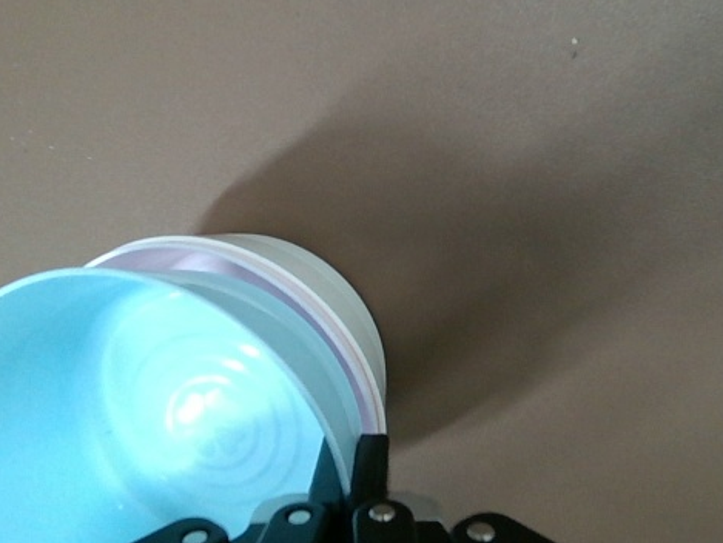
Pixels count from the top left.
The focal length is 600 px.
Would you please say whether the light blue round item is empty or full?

It looks empty.

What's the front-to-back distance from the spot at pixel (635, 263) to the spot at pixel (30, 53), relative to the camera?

Just about 0.037 m.

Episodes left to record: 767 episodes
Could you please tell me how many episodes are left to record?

There are 767 episodes left to record.

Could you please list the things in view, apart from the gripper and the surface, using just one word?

Containers

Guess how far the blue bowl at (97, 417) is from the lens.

Roughly 0.202 m.

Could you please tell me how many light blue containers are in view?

There is one light blue container in view.

